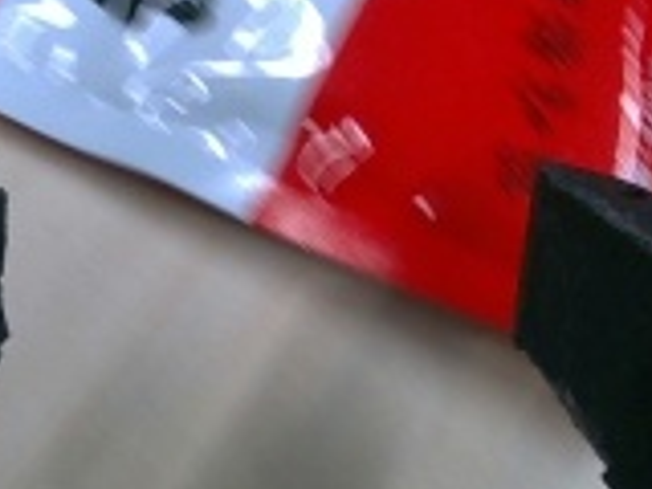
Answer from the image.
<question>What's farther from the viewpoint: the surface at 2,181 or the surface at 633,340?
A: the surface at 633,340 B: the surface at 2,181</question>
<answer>B</answer>
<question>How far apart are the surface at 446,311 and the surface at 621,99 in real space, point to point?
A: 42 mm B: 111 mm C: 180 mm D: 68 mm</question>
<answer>A</answer>
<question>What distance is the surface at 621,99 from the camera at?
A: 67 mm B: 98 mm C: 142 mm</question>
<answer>C</answer>
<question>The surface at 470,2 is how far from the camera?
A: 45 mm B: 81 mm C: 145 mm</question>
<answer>C</answer>
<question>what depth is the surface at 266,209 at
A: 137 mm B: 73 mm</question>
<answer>A</answer>
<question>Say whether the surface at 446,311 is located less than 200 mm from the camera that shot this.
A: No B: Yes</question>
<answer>B</answer>
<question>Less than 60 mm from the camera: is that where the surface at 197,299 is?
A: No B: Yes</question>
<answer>A</answer>
